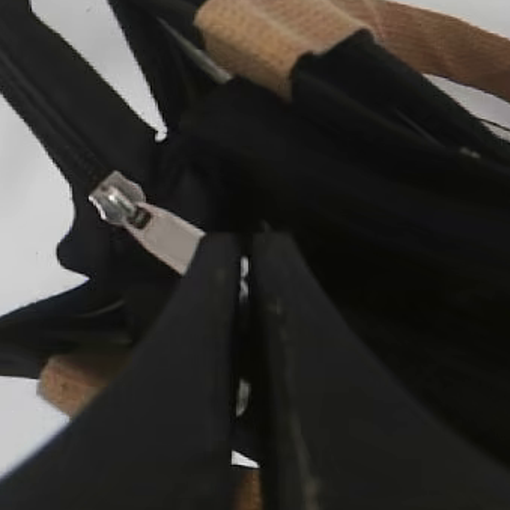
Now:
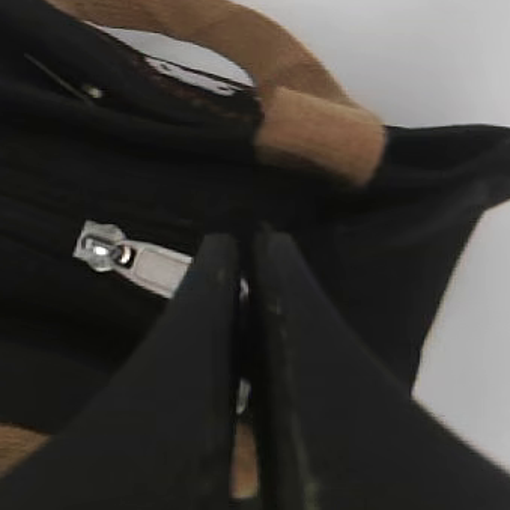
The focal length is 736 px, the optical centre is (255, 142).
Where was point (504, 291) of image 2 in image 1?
out of view
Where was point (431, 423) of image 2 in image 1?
on the gripper
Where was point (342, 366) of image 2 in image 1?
on the gripper
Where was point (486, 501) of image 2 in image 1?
on the gripper
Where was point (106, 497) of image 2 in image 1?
on the gripper
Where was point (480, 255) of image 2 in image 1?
out of view
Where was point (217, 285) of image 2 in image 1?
on the gripper
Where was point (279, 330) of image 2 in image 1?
on the gripper
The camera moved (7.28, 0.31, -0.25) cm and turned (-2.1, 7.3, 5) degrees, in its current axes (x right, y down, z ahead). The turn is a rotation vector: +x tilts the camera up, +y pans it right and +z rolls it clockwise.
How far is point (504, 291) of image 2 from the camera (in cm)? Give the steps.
In image 1: out of view, so can't triangulate
Depth: about 32.2 cm
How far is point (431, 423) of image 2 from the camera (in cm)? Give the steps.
In image 1: it moves with the camera, so can't triangulate
Depth: about 7.0 cm
